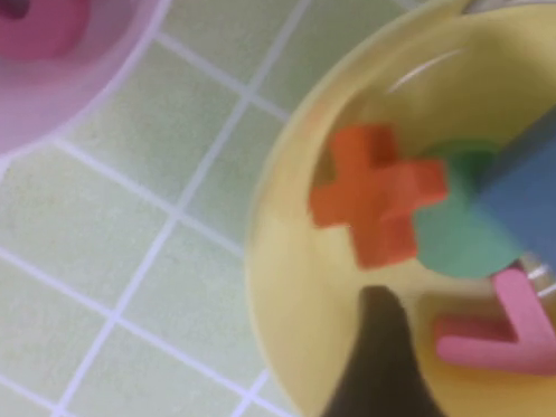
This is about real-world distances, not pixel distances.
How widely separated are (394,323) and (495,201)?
0.230 ft

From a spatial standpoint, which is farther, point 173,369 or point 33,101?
point 173,369

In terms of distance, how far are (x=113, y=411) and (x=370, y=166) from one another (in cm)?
12.4

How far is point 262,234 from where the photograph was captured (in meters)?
0.15

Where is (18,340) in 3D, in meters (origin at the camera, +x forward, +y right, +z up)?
(0.217, -0.083, -0.042)

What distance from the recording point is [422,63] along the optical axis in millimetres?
165

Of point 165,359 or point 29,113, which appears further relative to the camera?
point 165,359

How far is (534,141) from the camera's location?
0.15 metres

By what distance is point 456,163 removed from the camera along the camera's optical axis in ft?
0.54

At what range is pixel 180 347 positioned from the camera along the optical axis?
0.21 m

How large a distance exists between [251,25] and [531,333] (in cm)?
10.9

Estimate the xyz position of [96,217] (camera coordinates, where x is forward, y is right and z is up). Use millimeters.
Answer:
(199, -53, -3)

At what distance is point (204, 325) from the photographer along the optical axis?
0.680 ft

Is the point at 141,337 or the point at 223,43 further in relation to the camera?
the point at 141,337

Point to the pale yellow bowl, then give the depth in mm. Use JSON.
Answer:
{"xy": [279, 267], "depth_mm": 165}

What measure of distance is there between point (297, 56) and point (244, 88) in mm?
17

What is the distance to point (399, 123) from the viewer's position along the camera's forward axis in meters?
0.17

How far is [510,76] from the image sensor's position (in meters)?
0.17
